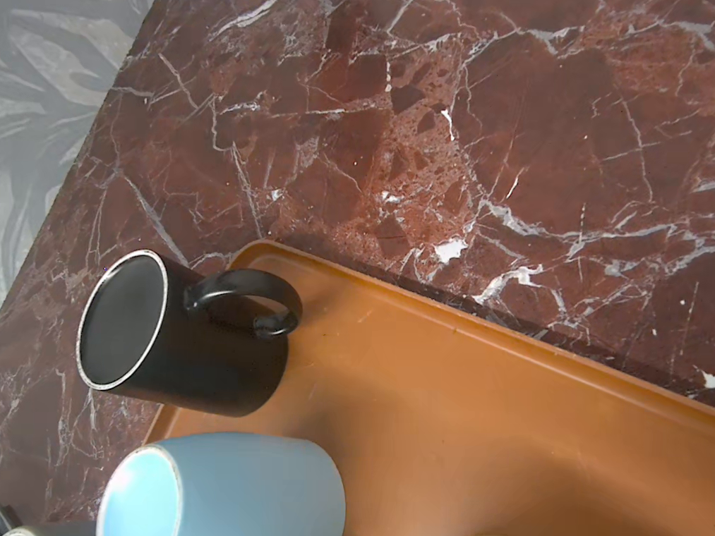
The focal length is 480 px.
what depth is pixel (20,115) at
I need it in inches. 26 inches.
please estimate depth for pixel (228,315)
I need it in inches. 12 inches.
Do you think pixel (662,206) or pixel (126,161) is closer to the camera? Pixel (662,206).
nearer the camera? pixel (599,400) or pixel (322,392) Pixel (599,400).
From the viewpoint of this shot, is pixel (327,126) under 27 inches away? Yes.
